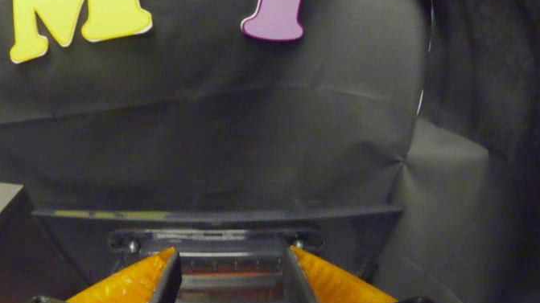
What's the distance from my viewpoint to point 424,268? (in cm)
55.9

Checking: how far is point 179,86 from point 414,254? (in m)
0.767

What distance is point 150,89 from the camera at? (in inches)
20.0

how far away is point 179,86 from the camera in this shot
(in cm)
52.6

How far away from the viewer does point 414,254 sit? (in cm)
59.2

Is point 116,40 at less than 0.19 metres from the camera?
no

